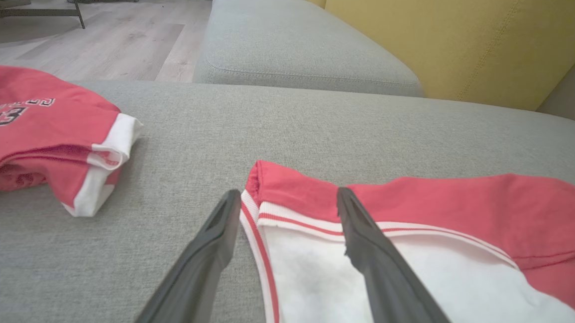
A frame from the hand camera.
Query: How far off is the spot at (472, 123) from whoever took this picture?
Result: 0.336 m
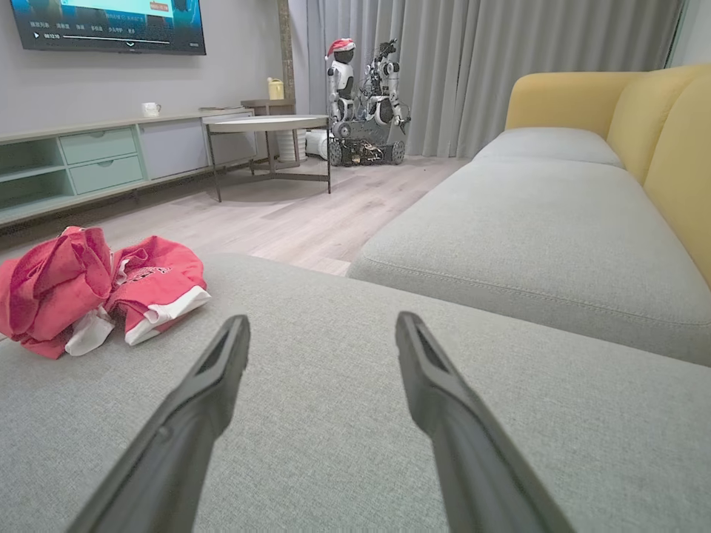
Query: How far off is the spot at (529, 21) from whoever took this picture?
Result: 3.144 m
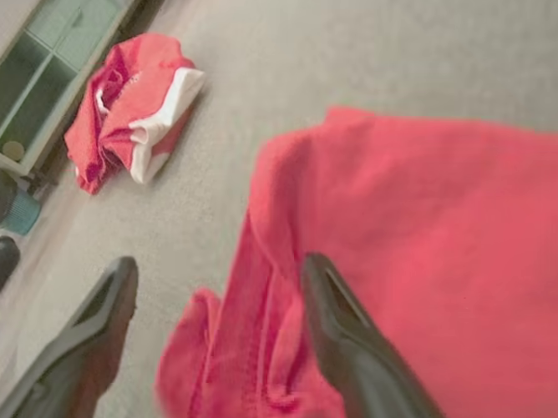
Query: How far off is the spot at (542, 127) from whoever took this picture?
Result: 0.145 m
